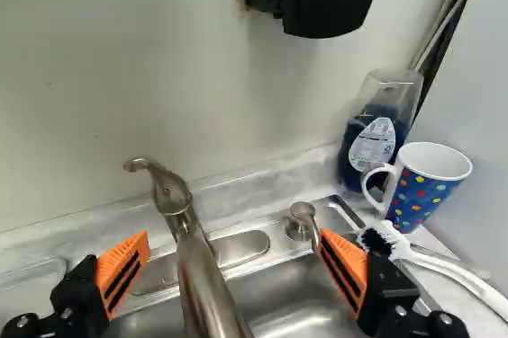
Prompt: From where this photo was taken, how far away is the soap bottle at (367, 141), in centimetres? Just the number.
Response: 35.6

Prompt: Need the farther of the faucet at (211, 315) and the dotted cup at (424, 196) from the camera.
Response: dotted cup

